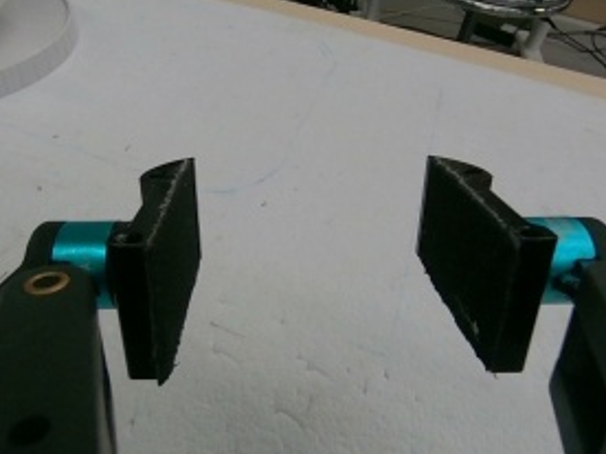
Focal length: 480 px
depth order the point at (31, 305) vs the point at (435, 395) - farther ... the point at (435, 395)
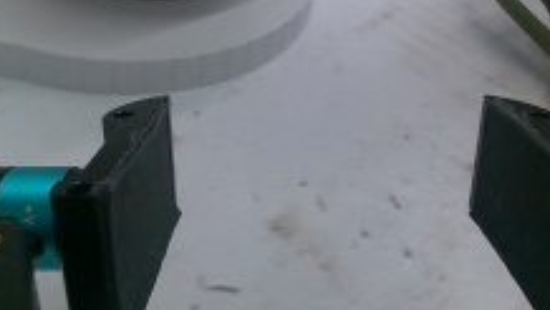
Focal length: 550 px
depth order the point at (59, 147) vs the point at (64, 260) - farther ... the point at (59, 147)
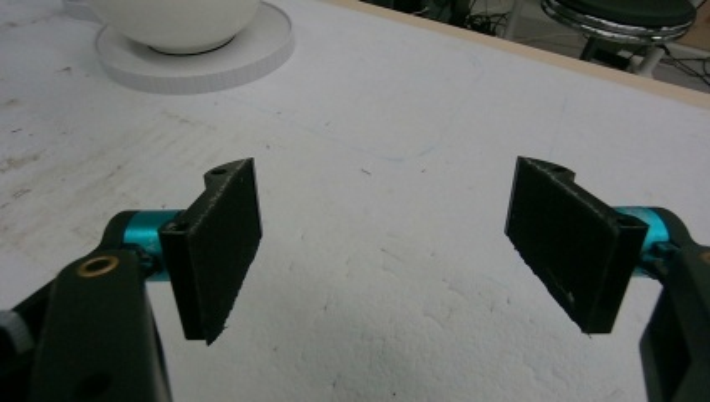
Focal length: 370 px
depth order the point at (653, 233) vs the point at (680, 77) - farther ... the point at (680, 77)
